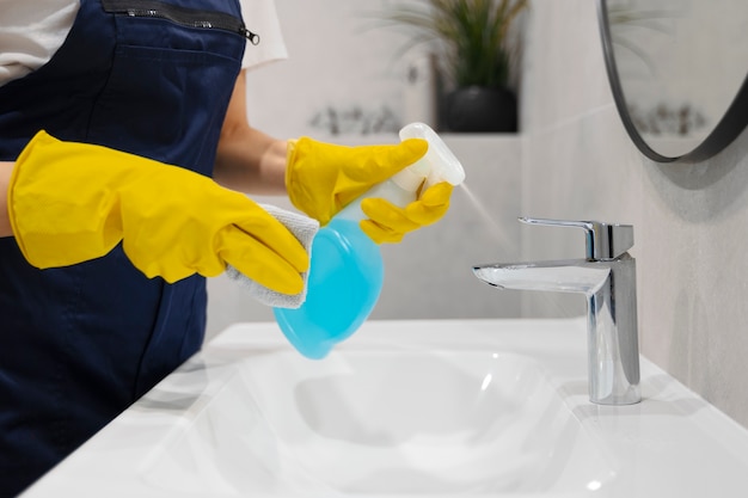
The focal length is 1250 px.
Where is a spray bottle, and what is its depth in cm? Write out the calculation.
Location: (357, 254)
Edge pixels: (298, 348), (436, 135)
Apparent size = √((436 − 298)² + (348 − 135)²) = 254 px
True size ≈ 24.3 cm
Depth = focal length × true size ÷ apparent size = 1250 × 24.3 ÷ 254 = 119.6 cm
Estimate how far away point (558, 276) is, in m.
1.103
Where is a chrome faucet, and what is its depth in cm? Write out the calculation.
Location: (600, 303)
Edge pixels: (547, 220), (641, 399)
Apparent size = √((641 − 547)² + (399 − 220)²) = 202 px
True size ≈ 18.0 cm
Depth = focal length × true size ÷ apparent size = 1250 × 18.0 ÷ 202 = 111.4 cm
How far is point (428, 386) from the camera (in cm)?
135.1
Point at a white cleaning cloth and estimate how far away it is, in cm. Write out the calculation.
Location: (304, 238)
Edge pixels: (263, 303), (300, 214)
Apparent size = √((300 − 263)² + (303 − 214)²) = 96 px
True size ≈ 8.2 cm
Depth = focal length × true size ÷ apparent size = 1250 × 8.2 ÷ 96 = 106.8 cm
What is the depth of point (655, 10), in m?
1.226
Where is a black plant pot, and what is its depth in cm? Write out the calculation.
Location: (480, 110)
Edge pixels: (445, 110), (516, 110)
Apparent size = 516 − 445 = 71 px
True size ≈ 12.6 cm
Depth = focal length × true size ÷ apparent size = 1250 × 12.6 ÷ 71 = 221.8 cm
